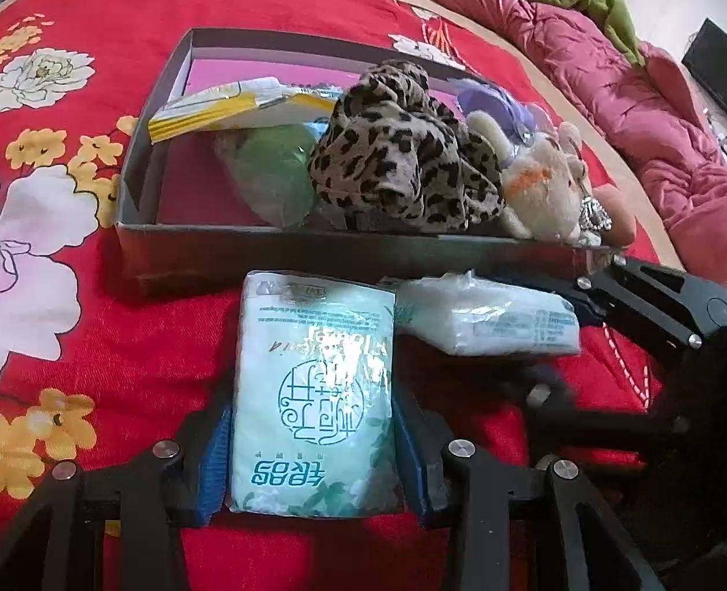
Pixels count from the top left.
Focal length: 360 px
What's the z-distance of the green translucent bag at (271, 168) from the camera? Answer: Somewhere near 12.7 centimeters.
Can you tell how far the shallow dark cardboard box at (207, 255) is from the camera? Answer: About 11.2 centimeters from the camera.
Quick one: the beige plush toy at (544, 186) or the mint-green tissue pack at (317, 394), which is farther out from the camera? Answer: The beige plush toy sits farther back.
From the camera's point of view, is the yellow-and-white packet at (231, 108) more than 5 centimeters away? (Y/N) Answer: Y
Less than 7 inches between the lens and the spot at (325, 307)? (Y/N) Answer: Y
